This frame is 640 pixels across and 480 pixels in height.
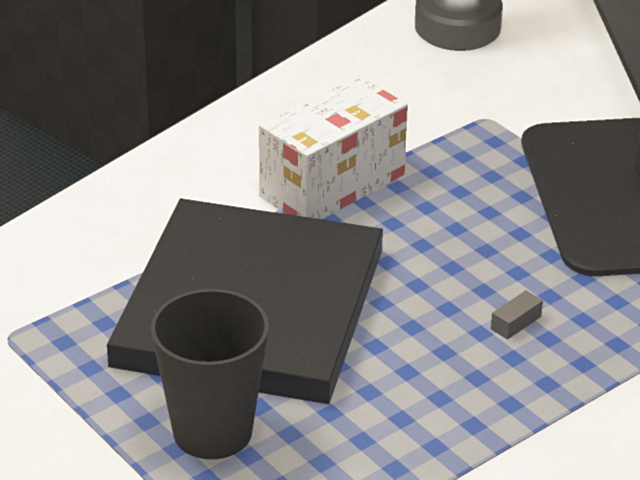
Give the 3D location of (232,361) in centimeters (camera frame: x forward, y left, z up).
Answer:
(136.0, 6.2, -8.6)

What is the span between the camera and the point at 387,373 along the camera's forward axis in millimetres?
1509

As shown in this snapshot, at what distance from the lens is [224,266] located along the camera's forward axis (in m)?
1.574

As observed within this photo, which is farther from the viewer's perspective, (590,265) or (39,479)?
(590,265)

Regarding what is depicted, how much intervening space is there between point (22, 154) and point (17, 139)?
0.045 m

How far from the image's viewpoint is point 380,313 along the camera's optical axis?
156.8cm

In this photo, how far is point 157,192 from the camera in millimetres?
1700

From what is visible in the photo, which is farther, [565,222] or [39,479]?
[565,222]

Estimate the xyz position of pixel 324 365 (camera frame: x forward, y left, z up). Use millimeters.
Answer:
(1478, -3, -96)

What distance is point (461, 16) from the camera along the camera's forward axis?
1879 millimetres

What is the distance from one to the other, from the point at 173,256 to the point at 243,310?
7.03 inches

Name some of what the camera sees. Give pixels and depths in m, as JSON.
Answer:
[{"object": "cup", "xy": [210, 389], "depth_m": 1.375}]

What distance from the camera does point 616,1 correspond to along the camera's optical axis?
1707 mm

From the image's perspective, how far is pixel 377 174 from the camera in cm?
169.3

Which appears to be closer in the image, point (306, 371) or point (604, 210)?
point (306, 371)

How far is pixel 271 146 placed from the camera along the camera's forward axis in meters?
1.645

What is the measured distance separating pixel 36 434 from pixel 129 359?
0.317ft

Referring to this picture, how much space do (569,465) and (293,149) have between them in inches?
14.62
